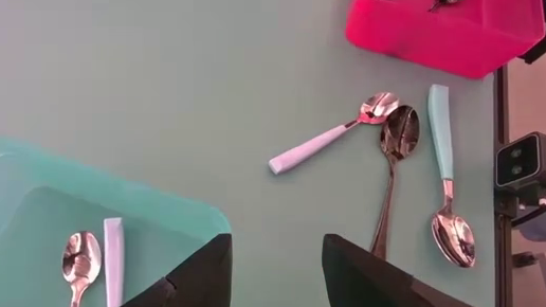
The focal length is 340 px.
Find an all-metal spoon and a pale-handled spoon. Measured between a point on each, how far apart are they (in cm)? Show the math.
All-metal spoon: at (80, 265), depth ≈ 26.0 cm
Pale-handled spoon: at (452, 233), depth ≈ 30.1 cm
Offset in the image plane ≈ 30.9 cm
Depth offset = 30.1 − 26.0 = 4.1 cm
Distance = √(offset in the image plane² + depth offset²) = √(30.9² + 4.1²) = 31.2 cm
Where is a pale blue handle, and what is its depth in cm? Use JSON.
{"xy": [438, 96], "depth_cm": 35.7}
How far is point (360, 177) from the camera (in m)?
0.324
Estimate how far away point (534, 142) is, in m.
0.299
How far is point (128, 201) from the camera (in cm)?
28.0
